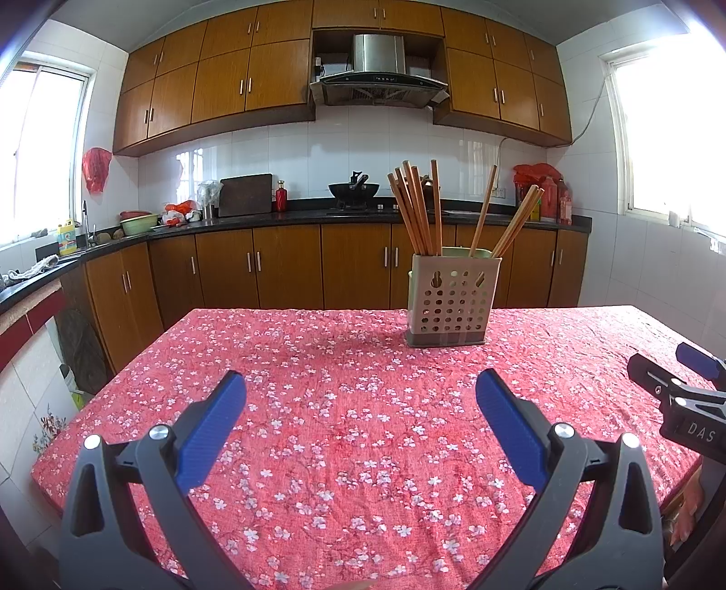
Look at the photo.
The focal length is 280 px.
Question: When you look at this photo, can you tell me which of the two, the spot at pixel (384, 334) or the holder at (451, 299), is positioned farther away from the camera that took it?
Answer: the spot at pixel (384, 334)

Question: Which one is more distant from the lens: the spot at pixel (278, 432) or the spot at pixel (192, 268)?
Answer: the spot at pixel (192, 268)

Question: Compute the norm of the vector from the spot at pixel (348, 78) to the holder at (451, 299).
Answer: 1.616 metres

Question: Estimate the distance between the camera and the spot at pixel (376, 243).
Answer: 1.528 metres

Question: how far the spot at pixel (244, 228) from the spot at pixel (384, 334)
Answer: 1.276 metres

Question: Can you tell how far the spot at pixel (348, 78) is from the camera?
Answer: 1.309 metres

Question: how far away is the spot at pixel (219, 344) from the camera in this shot
Answer: 0.422 metres

